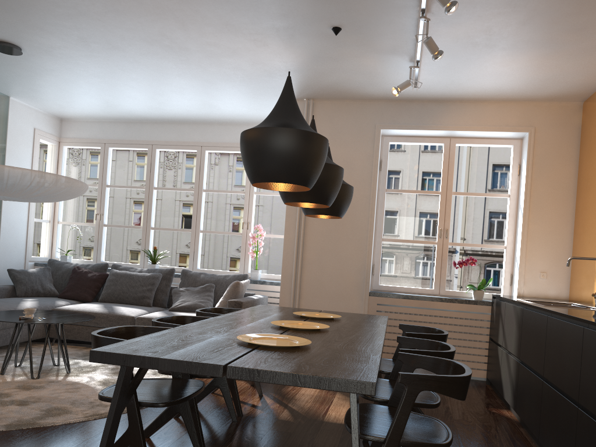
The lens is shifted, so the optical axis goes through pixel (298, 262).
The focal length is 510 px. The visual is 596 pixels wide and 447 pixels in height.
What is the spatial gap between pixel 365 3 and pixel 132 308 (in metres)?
3.80

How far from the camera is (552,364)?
303 centimetres

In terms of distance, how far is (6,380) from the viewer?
3.89 meters

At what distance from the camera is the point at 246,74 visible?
484 cm

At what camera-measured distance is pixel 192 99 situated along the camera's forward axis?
5.75 meters

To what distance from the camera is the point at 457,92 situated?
4.90 m

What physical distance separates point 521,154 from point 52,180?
14.6 ft

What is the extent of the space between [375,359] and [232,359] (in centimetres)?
62

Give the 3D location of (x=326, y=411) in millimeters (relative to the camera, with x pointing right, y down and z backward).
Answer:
(209, 1084, -3731)

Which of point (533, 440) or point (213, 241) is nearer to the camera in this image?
point (533, 440)

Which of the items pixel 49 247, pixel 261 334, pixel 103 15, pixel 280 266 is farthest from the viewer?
pixel 280 266

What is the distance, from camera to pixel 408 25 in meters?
3.64

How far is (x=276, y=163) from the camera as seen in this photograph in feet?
7.28

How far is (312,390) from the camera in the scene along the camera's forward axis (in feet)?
14.1

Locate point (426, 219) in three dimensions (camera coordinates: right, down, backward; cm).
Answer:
(1368, -457, -5460)

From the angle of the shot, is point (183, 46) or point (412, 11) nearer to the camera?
point (412, 11)

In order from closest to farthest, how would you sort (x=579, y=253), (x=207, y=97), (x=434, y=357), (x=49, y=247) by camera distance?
(x=434, y=357) → (x=579, y=253) → (x=207, y=97) → (x=49, y=247)

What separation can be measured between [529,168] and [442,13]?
7.16 ft

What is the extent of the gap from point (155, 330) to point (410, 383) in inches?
55.8

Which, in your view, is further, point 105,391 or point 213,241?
point 213,241

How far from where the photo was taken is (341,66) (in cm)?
447

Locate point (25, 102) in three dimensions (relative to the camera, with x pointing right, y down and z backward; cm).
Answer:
(-336, -197, -636)

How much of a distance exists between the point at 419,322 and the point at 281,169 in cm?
339
